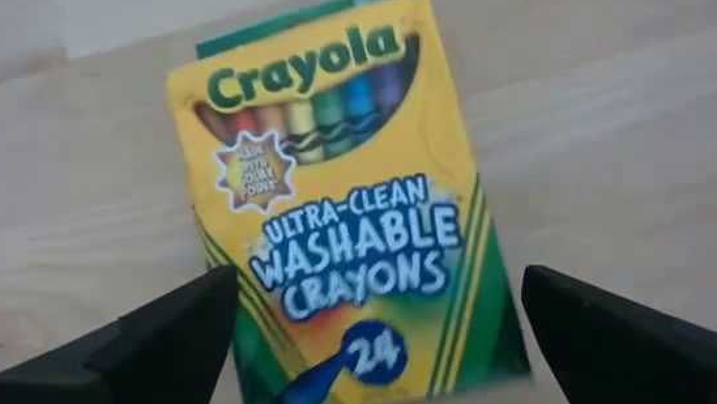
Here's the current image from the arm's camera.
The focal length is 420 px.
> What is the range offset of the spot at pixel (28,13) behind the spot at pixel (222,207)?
1 inch
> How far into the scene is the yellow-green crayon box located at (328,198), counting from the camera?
4 inches
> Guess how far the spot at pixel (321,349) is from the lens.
4 inches
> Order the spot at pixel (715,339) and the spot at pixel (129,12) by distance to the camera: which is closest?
the spot at pixel (715,339)
